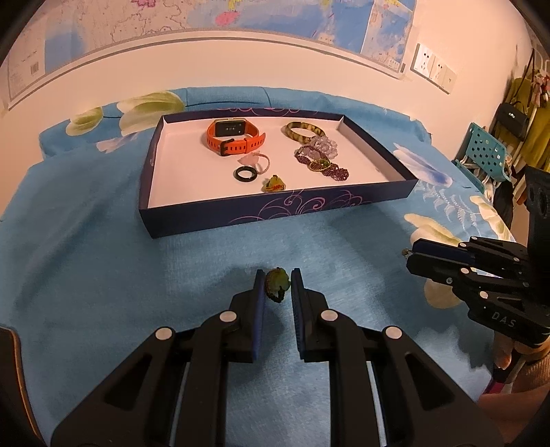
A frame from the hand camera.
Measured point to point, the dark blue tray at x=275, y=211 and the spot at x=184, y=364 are 13.2 centimeters apart.
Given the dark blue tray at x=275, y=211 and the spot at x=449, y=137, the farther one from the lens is the spot at x=449, y=137.
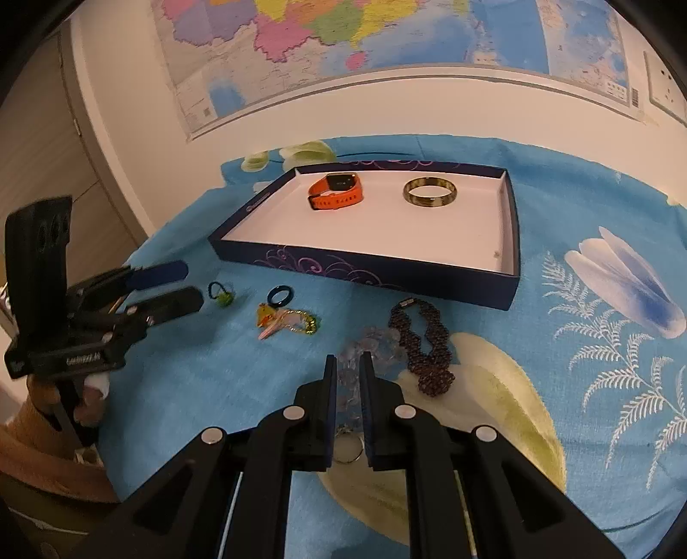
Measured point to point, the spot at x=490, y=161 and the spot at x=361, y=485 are 38.4 centimeters apart.
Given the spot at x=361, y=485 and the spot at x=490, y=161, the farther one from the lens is the spot at x=490, y=161.
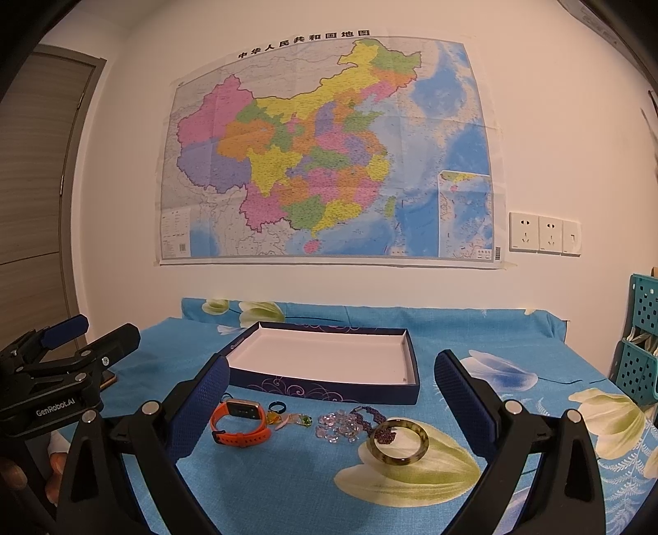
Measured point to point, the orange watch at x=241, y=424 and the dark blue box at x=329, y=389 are 11.8 centimeters apart.
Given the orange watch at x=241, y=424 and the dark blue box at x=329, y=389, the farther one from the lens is the dark blue box.
